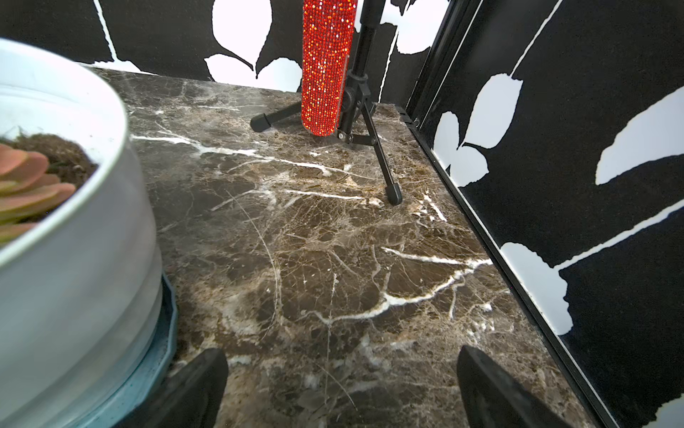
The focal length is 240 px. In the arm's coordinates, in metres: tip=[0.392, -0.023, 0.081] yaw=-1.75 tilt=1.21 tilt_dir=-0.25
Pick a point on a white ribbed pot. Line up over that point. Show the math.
White ribbed pot: at (79, 269)
Where the gripper would land: (319, 391)
Error right in the picture ≈ -0.077 m
Error up in the picture ≈ 0.006 m
Picture right, in the arm's axes = (cos(yaw), sin(yaw)) = (cos(-1.75), sin(-1.75)) = (-0.178, -0.984)
Picture up, in the arm's axes = (-sin(yaw), cos(yaw)) = (0.984, -0.178)
Move = error right · picture right + error up · picture up = -0.077 · (-0.178, -0.984) + 0.006 · (0.984, -0.178) = (0.020, 0.075) m
Goal = tip + move = (0.392, -0.023) + (0.020, 0.075) = (0.412, 0.052) m
Length of the move = √(0.020² + 0.075²) = 0.078 m
Lined up to begin with (within 0.02 m)? 0.078 ≥ 0.02, so no
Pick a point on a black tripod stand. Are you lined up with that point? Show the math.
Black tripod stand: at (357, 104)
Where the gripper would land: (319, 391)
Error right in the picture ≈ 0.019 m
Error up in the picture ≈ 0.233 m
Picture right, in the arm's axes = (cos(yaw), sin(yaw)) = (cos(-1.75), sin(-1.75)) = (-0.178, -0.984)
Picture up, in the arm's axes = (-sin(yaw), cos(yaw)) = (0.984, -0.178)
Move = error right · picture right + error up · picture up = 0.019 · (-0.178, -0.984) + 0.233 · (0.984, -0.178) = (0.226, -0.060) m
Goal = tip + move = (0.392, -0.023) + (0.226, -0.060) = (0.618, -0.083) m
Length of the move = √(0.226² + (-0.060)²) = 0.234 m
Lined up (within 0.02 m)? 0.234 ≥ 0.02, so no
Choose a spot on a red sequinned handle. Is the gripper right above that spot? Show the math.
Red sequinned handle: at (328, 15)
Where the gripper would land: (319, 391)
Error right in the picture ≈ -0.021 m, ignoring height (the point only appears right of the landing spot because of the viewpoint)
Error up in the picture ≈ 0.180 m
Picture right, in the arm's axes = (cos(yaw), sin(yaw)) = (cos(-1.75), sin(-1.75)) = (-0.178, -0.984)
Picture up, in the arm's axes = (-sin(yaw), cos(yaw)) = (0.984, -0.178)
Move = error right · picture right + error up · picture up = -0.021 · (-0.178, -0.984) + 0.180 · (0.984, -0.178) = (0.181, -0.011) m
Goal = tip + move = (0.392, -0.023) + (0.181, -0.011) = (0.573, -0.034) m
Length of the move = √(0.181² + (-0.011)²) = 0.181 m
Lined up (within 0.02 m)? 0.181 ≥ 0.02, so no
